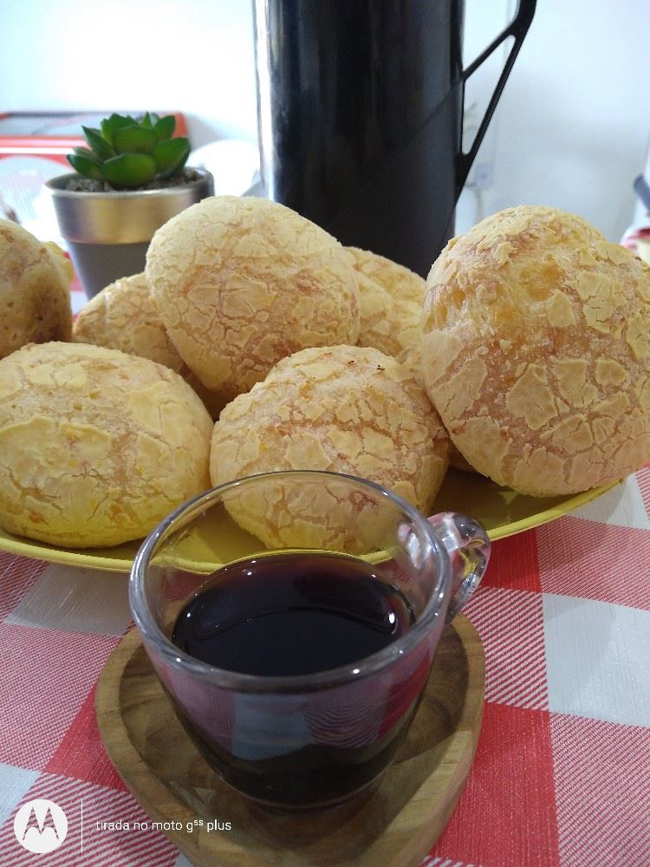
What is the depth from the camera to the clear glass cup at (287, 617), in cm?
15.2
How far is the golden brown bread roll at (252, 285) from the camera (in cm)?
24.8
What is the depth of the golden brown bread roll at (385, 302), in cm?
28.2
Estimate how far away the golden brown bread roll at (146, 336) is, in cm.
27.6
